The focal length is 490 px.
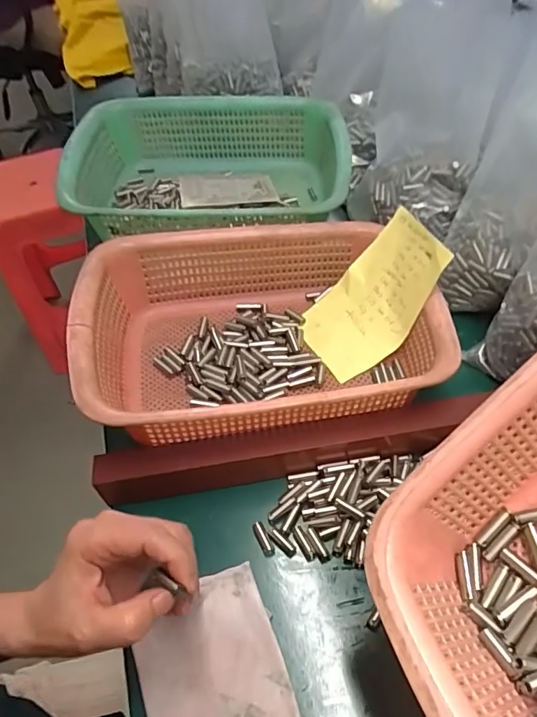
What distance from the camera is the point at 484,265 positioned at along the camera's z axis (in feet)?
1.524

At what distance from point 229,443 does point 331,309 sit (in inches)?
7.73

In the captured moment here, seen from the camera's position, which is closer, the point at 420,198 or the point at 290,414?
the point at 290,414

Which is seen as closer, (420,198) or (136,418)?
(136,418)

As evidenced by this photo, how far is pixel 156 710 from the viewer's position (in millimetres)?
275

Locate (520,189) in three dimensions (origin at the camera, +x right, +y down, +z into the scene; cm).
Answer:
(23.7, -15.5, 46.6)

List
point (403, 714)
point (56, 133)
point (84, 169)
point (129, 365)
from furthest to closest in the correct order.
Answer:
point (56, 133) > point (84, 169) > point (129, 365) > point (403, 714)

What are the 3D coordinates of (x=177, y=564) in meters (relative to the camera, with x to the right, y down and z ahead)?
(-0.046, 0.105, 0.243)

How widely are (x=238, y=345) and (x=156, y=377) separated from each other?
0.080 metres

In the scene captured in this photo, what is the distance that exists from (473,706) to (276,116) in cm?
63.0

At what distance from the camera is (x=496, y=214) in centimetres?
47.5

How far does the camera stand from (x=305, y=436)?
1.213 feet

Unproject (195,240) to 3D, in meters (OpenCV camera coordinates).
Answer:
(-0.066, -0.106, 0.484)

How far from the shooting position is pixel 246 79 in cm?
63.9

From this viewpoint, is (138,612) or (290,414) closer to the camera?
(138,612)

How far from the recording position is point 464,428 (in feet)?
0.716

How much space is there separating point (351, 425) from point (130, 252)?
25.4 centimetres

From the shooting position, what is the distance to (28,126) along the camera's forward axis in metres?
2.166

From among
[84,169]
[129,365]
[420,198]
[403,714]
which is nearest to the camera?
[403,714]

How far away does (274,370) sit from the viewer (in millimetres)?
460

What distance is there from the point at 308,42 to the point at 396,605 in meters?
0.750

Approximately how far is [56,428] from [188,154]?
1009 millimetres

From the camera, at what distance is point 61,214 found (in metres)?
1.246
